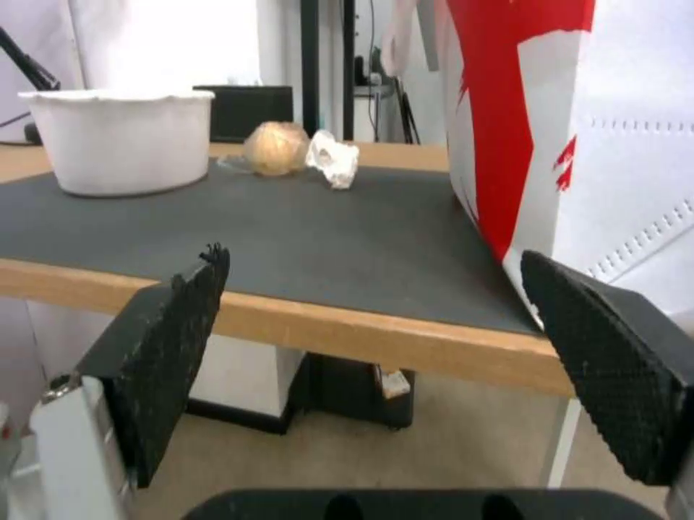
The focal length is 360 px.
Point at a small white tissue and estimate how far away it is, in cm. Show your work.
Pixel: (333, 157)
Endpoints: (308, 149), (355, 173)
Apparent span = √((355 - 308)² + (173 - 149)²) = 53 px
Physical span ≈ 7.3 cm
Depth = focal length × physical span / apparent span = 360 × 7.3 / 53 = 49.6 cm
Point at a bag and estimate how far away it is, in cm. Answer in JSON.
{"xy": [570, 92], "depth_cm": 18.5}
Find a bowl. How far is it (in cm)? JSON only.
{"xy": [114, 143], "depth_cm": 41.1}
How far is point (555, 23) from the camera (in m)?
0.187
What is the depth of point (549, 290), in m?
0.106
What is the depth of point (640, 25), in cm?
17.2
